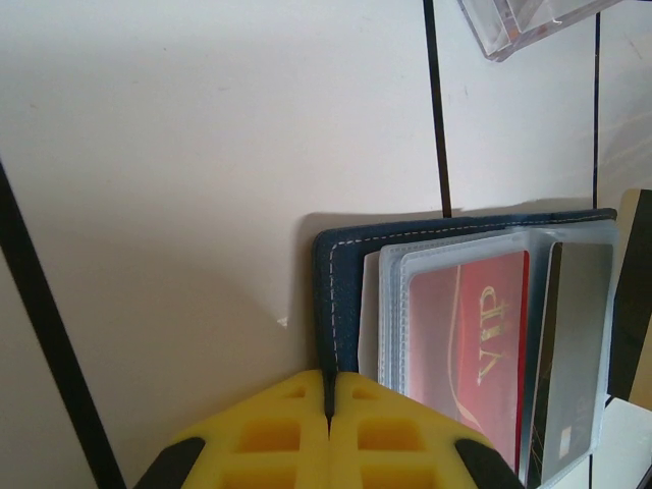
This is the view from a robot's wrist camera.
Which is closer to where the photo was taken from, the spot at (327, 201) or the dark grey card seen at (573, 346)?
spot at (327, 201)
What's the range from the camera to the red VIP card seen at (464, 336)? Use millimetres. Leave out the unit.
110
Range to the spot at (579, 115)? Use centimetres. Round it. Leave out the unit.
16
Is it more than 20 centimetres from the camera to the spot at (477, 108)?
no
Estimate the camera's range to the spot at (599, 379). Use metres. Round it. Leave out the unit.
0.17
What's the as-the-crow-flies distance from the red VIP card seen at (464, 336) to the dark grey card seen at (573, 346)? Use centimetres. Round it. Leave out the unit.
7
